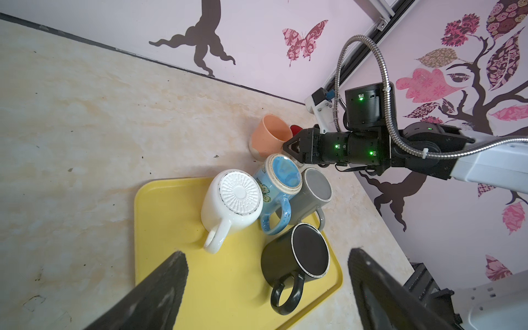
Query: If the image were rotated 180 degrees, which side of the white mug at (231,208) would the grey mug at (314,195) be on, left or right?
[a] right
[b] left
Result: b
Query: In the camera's view, which way, right or left, should the white mug at (231,208) be pushed to move it toward the gripper?
[a] right
[b] left
Result: a
